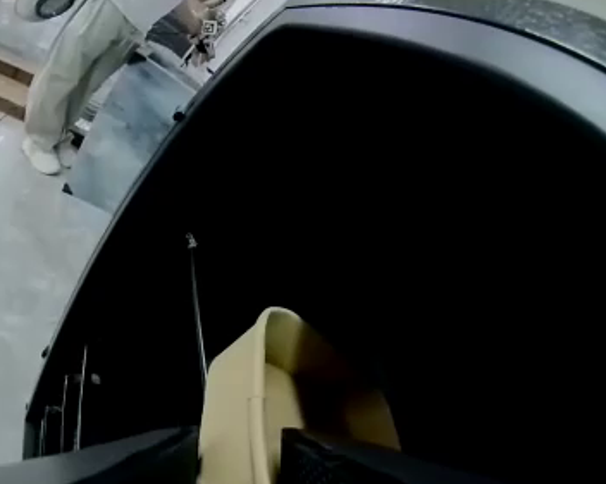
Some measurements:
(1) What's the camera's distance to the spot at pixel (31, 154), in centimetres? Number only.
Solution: 97
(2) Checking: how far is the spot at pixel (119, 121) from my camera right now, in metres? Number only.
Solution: 1.02
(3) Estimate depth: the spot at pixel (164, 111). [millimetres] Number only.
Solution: 1093
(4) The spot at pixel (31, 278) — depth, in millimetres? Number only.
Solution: 671
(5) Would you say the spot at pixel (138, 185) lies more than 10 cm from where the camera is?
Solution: yes
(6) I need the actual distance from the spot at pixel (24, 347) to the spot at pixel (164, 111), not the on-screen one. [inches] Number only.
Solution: 46
